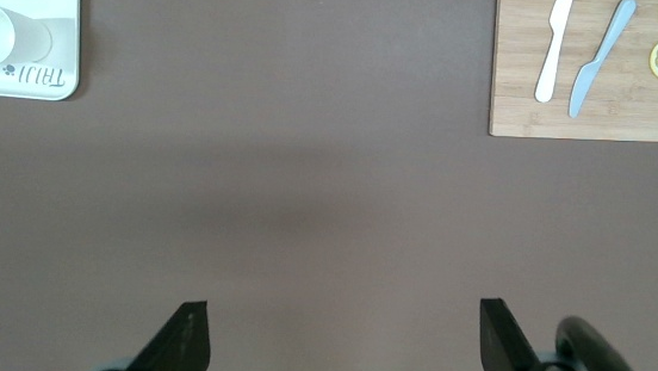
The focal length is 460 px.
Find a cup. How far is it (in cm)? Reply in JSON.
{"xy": [14, 37], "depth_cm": 54.4}
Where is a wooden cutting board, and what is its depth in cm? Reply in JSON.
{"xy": [618, 47], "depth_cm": 62.7}
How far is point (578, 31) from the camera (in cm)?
62.3
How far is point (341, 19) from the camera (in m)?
0.623
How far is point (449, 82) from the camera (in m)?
0.636
